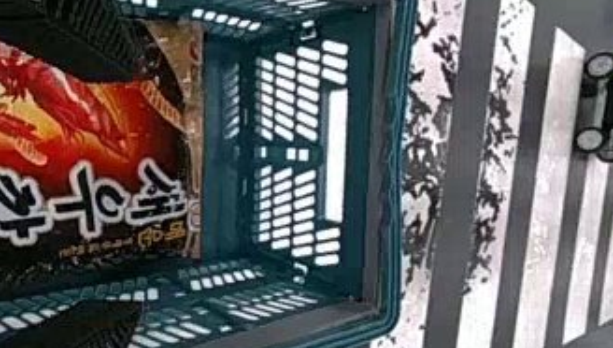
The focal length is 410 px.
> What is the distance between the camera and point (x=587, y=296)? Roughly is fine.
Approximately 12ft
> Along the optical axis, what's the offset from point (x=436, y=300) to point (x=606, y=324)? Roughly is fine.
Approximately 7ft
> Which object lies further away from the lens, point (x=535, y=343) or point (x=447, y=70)?
Point (x=535, y=343)
> Check whether the distance from the camera to point (x=598, y=253) is below 30ft. True or false?
True
> Tell me how far it is between point (x=436, y=300) and point (x=606, y=324). Roughly is fine.
Approximately 10ft
> Point (x=505, y=12) closer than 9ft to the lens? True or false?
True
